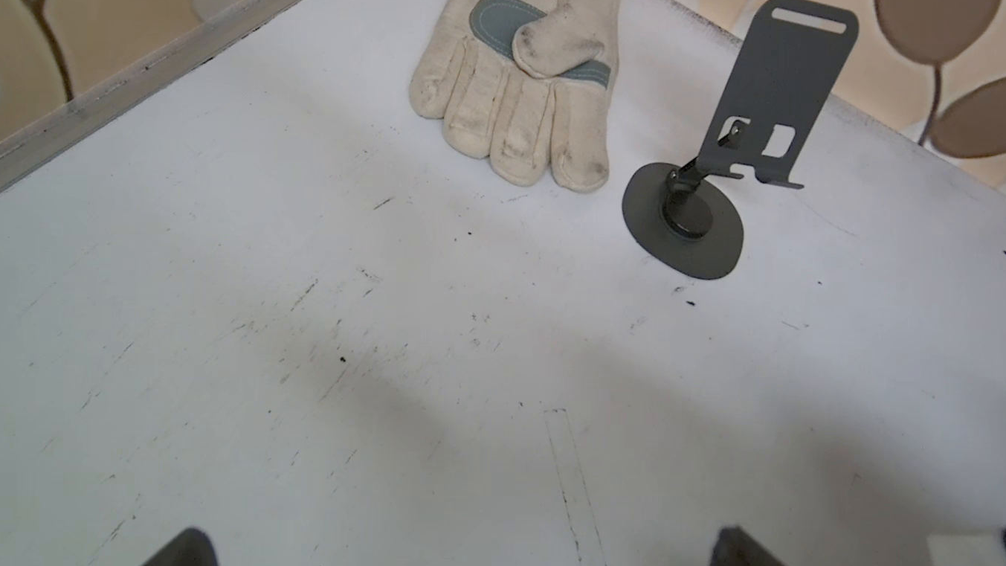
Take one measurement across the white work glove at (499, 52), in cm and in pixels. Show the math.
Real size ~ 13.0 cm
Edge pixels: (432, 36), (612, 81)
Size in the image = sqrt((612 - 432)**2 + (81 - 36)**2) = 186 px
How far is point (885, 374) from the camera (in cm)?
30.0
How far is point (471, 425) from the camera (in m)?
0.24
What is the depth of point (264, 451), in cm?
21.5
